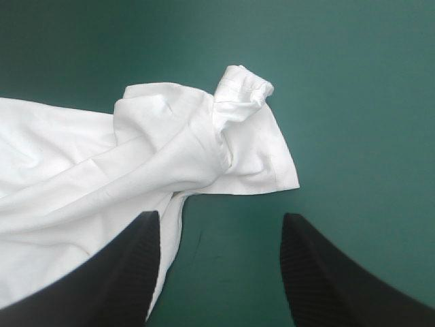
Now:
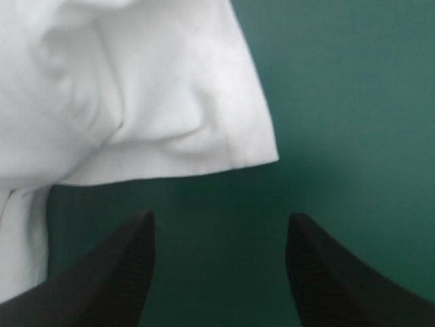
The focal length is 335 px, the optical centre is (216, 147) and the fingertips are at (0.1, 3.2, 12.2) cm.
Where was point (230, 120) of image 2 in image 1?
[276, 167]
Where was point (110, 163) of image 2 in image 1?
[220, 185]
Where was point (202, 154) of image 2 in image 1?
[262, 182]
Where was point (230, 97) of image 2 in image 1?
[276, 157]
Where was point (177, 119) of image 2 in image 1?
[251, 166]
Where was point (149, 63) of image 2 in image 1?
[240, 139]
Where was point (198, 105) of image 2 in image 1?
[260, 161]
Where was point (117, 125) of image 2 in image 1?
[229, 165]
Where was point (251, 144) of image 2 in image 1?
[286, 179]
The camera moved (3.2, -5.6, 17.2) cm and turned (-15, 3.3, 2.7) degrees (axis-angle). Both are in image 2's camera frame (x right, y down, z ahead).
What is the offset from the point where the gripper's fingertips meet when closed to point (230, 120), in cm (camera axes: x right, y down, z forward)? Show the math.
In image 1: (276, 167)
Lens distortion: small
Corrected for the turn = (276, 167) rotated by (15, -3.3, -2.7) degrees = (256, 76)
Parallax in y = 76 − 120 = -44 px
Pixels from centre = 76 − 147 = -71 px
Depth = (focal length × move down − pixels from centre × move ahead) / parallax = (335 × (-5.6) − (-71) × 17.2) / (-44) = (-1876 − (-1221.2)) / (-44) = -654.8 / (-44) = 14.9 cm
Right of the camera = (x − centre x) × depth / focal length = (230 − 216) × 14.9 / 335 = 0.6 cm
Down from the camera = (y − centre y) × depth / focal length = (120 − 147) × 14.9 / 335 = -1.2 cm
From the fingertips = (right, down, depth) − fingertips = (0.6, -1.2, 14.9) − (0.1, 3.2, 12.2) = (0.5, -4.4, 2.7) cm
Between the fingers? no
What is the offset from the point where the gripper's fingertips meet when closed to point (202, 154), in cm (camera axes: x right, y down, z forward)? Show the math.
In image 1: (262, 182)
Lens distortion: small
Corrected for the turn = (262, 182) rotated by (15, -3.3, -2.7) degrees = (242, 92)
Parallax in y = 92 − 154 = -62 px
Pixels from centre = 92 − 147 = -55 px
Depth = (focal length × move down − pixels from centre × move ahead) / parallax = (335 × (-5.6) − (-55) × 17.2) / (-62) = (-1876 − (-946)) / (-62) = -930 / (-62) = 15.0 cm
Right of the camera = (x − centre x) × depth / focal length = (202 − 216) × 15.0 / 335 = -0.6 cm
Down from the camera = (y − centre y) × depth / focal length = (154 − 147) × 15.0 / 335 = 0.3 cm
From the fingertips = (right, down, depth) − fingertips = (-0.6, 0.3, 15.0) − (0.1, 3.2, 12.2) = (-0.7, -2.9, 2.8) cm
Between the fingers? no
